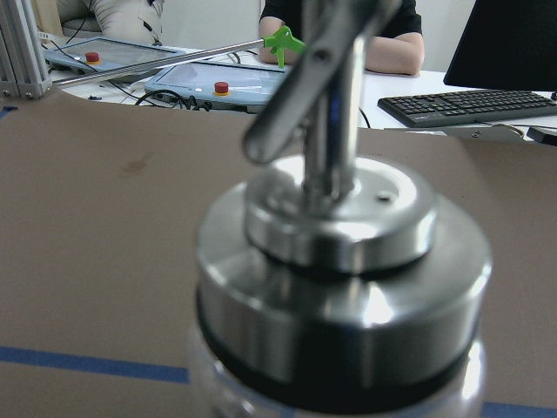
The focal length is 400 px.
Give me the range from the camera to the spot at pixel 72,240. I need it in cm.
34.1 cm

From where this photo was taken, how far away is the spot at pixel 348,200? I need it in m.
0.134 m

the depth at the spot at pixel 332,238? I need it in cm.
12.2 cm

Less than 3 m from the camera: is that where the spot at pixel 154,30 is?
yep

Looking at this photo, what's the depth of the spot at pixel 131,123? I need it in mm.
533 mm

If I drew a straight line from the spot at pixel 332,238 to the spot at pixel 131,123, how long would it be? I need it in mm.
478 mm

